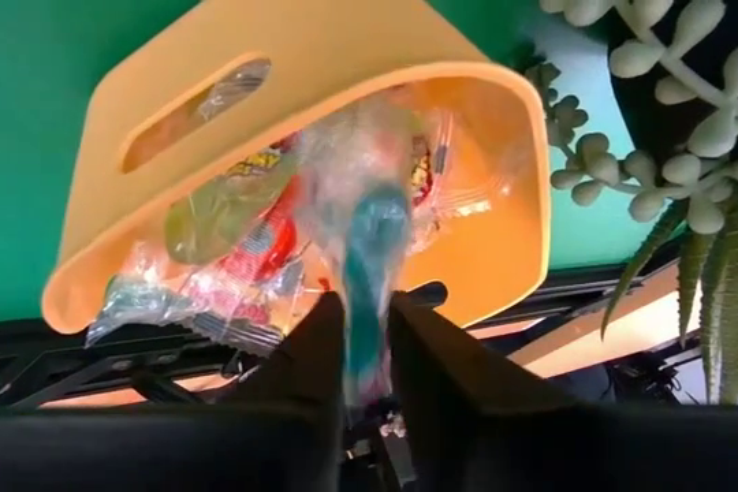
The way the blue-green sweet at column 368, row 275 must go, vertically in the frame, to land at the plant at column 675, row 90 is up.
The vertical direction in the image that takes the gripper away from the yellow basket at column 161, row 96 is down.
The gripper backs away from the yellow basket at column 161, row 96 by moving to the right.
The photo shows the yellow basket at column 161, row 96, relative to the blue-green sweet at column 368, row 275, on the left.
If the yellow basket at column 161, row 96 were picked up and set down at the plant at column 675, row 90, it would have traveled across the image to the right.
